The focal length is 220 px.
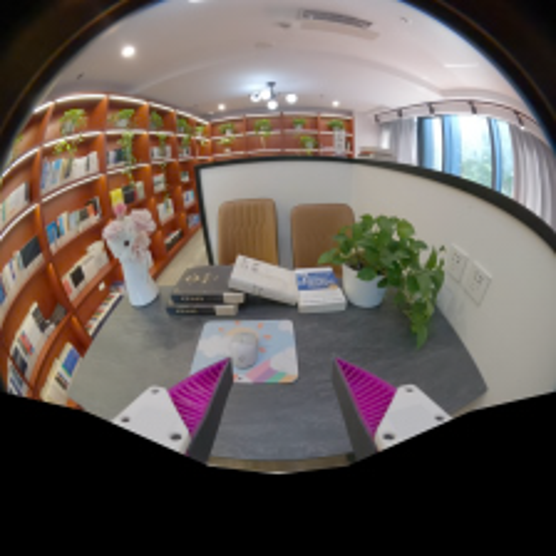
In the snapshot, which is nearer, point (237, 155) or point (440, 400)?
point (440, 400)

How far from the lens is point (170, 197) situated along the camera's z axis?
2912 mm

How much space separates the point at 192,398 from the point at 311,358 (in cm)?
42.7

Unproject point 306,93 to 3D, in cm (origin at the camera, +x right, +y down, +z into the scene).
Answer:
(46.9, -308.3, 259.9)

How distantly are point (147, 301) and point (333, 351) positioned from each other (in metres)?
0.635

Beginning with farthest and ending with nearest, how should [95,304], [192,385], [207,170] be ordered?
[95,304] → [207,170] → [192,385]

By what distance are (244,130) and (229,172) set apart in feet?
11.258

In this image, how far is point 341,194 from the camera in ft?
4.792

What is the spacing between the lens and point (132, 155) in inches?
71.72

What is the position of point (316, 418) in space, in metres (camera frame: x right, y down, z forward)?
(0.074, 0.274, 0.352)

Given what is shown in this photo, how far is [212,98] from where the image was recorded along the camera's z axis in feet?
8.218

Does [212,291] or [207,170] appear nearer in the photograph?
[212,291]

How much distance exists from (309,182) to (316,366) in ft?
4.273

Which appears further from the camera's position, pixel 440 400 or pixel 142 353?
pixel 142 353

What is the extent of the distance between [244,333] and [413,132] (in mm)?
4016

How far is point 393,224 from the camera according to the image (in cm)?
46.2

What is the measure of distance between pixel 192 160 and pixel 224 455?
4.269 metres

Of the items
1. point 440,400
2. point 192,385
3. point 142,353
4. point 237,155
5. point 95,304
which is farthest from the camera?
point 237,155

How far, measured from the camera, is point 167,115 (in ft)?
7.147

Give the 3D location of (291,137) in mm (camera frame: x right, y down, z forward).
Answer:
(279, -2958, 3916)

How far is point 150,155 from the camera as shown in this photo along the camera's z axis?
75.69 inches

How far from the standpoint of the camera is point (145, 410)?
7.1 cm

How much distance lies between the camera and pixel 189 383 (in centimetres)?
10.9
